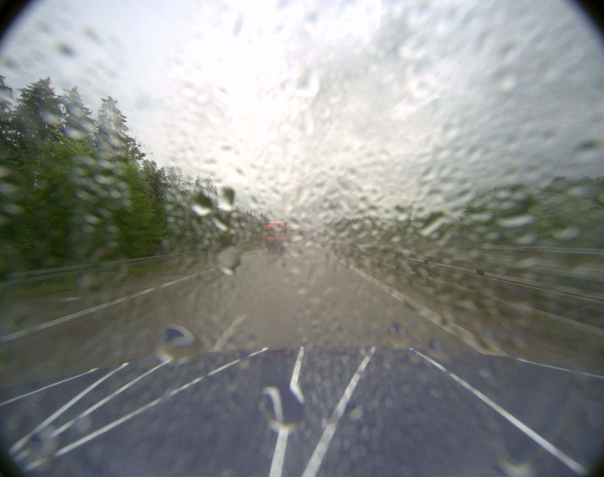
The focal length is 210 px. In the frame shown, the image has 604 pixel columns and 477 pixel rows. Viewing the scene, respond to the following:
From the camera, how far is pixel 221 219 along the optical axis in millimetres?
27826

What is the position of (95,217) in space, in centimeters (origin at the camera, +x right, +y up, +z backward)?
(-1108, 125, -1133)

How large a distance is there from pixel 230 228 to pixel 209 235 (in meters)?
6.36

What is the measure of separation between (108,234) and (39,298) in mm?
5378

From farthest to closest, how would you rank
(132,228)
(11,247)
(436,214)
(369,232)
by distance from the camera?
(369,232) → (436,214) → (132,228) → (11,247)

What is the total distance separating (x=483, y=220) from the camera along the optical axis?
2233 centimetres

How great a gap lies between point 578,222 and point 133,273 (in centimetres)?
2917

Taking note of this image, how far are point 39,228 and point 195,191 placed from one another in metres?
64.8

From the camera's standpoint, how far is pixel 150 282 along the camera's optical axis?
879 cm

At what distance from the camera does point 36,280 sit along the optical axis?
6367mm

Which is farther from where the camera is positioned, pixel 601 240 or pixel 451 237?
pixel 451 237

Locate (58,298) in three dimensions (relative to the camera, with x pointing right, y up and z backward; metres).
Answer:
(-7.65, -1.81, -6.64)

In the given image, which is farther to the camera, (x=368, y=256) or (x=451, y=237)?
(x=451, y=237)

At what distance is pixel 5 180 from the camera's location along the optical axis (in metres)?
7.38

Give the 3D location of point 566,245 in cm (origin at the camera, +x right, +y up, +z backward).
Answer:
(2003, -34, -1611)

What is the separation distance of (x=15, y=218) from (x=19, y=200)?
1.07 meters

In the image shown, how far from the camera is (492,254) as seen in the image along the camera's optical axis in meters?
18.9

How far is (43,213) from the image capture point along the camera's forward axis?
8.92 metres

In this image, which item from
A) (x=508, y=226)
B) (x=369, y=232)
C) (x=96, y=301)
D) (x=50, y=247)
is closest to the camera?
(x=96, y=301)

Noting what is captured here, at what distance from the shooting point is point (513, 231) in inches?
791

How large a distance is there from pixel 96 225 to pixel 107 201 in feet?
5.49

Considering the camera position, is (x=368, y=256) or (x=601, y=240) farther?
(x=601, y=240)

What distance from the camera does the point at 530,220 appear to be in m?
18.6
